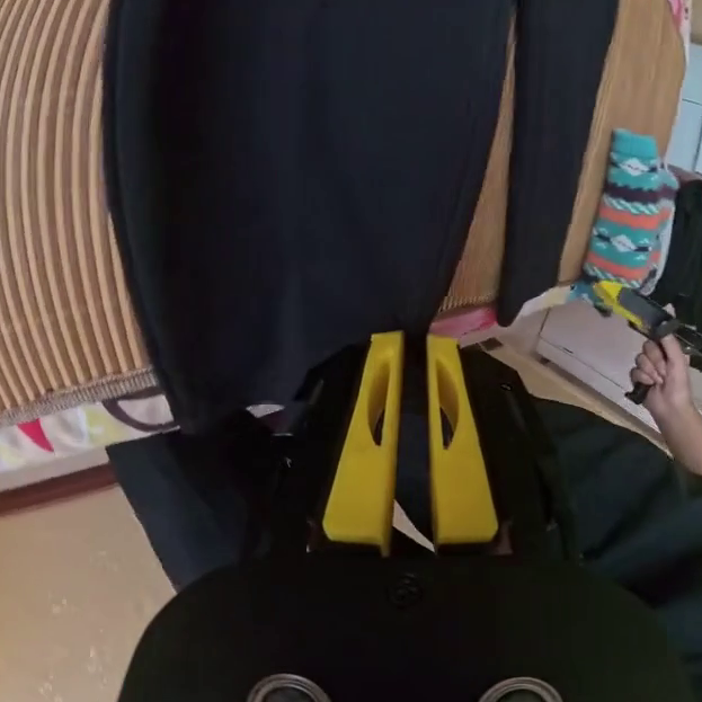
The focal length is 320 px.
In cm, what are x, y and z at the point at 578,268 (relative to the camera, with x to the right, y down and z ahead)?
(42.6, -15.9, 48.6)

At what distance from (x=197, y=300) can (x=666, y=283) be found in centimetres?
96.0

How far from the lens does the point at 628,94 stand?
27.9 centimetres

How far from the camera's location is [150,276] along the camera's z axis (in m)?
0.13

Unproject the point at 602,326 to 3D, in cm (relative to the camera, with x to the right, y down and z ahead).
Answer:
(187.8, -18.3, 189.1)

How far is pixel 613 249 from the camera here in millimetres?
415

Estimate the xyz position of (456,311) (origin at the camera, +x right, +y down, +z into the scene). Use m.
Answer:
(0.107, -0.040, 0.309)

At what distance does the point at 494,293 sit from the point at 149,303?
0.33 meters

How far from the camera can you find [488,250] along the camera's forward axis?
290 mm

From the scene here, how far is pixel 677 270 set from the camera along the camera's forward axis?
492mm

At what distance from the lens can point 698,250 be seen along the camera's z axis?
430mm

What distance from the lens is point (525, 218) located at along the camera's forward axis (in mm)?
260

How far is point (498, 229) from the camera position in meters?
0.28

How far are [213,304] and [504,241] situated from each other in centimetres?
27.7

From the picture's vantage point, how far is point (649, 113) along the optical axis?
343 millimetres

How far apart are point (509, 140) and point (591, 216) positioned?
1.116 ft
